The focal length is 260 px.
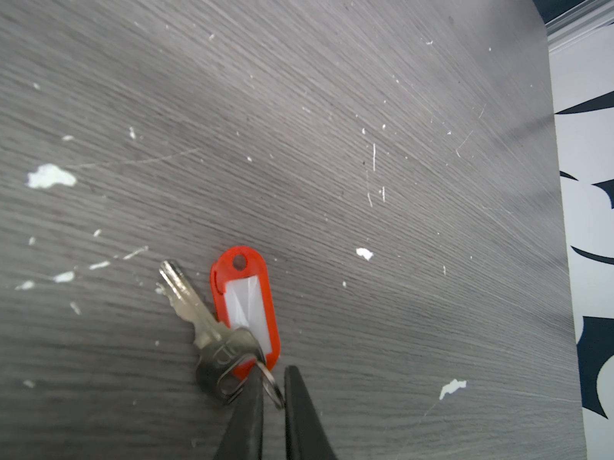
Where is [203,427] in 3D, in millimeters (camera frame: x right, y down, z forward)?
(-35, 63, 83)

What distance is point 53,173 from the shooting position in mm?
68

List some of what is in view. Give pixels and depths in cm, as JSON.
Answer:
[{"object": "red-tag keys", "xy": [238, 318], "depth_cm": 9.2}]

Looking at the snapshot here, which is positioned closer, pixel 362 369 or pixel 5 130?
pixel 5 130

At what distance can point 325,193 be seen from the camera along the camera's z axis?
0.434 ft

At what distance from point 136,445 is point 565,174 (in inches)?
25.63

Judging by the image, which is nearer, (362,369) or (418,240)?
(362,369)

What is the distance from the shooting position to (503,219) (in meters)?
0.265

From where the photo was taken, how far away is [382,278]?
14.9cm

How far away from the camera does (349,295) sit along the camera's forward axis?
0.435ft

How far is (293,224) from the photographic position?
11.8 cm

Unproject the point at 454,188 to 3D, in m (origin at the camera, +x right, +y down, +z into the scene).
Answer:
(0.114, -0.030, 0.215)

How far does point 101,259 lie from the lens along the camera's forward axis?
7.3cm

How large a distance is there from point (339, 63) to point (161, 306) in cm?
15.0

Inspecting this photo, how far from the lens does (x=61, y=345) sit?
0.212ft

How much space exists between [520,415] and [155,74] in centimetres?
32.9

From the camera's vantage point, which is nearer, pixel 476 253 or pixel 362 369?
pixel 362 369

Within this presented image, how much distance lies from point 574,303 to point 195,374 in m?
0.556
